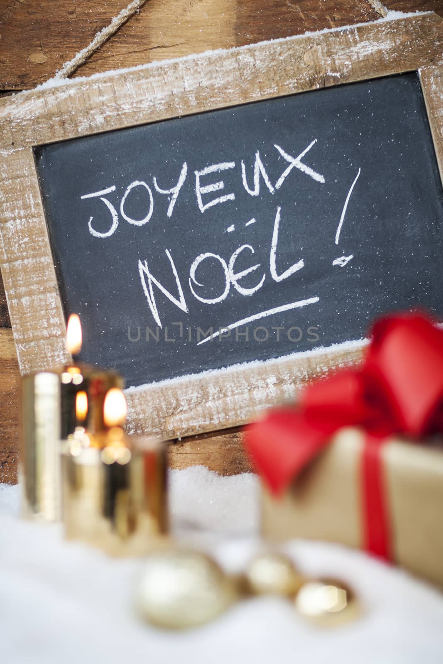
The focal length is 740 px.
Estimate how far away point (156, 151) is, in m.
0.545
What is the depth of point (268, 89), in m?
0.536
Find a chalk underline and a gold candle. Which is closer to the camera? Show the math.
Chalk underline: at (261, 316), depth ≈ 53.5 cm
Gold candle: at (57, 423), depth ≈ 40.7 cm
Comparison: 40.7 < 53.5
Closer: gold candle
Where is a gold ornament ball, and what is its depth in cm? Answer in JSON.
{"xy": [182, 589], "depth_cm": 31.1}
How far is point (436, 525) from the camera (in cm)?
31.8
